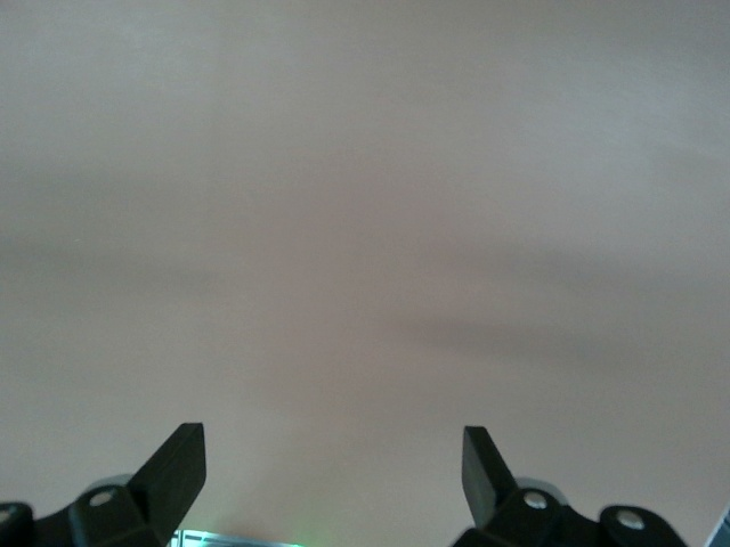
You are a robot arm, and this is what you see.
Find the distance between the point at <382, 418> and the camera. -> 57.0 centimetres
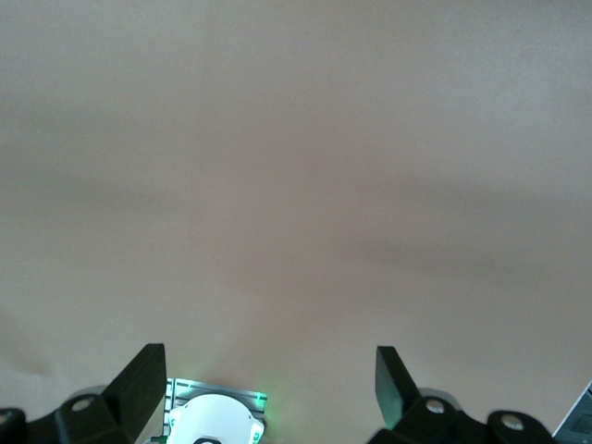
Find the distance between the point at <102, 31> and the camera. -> 45.7 centimetres
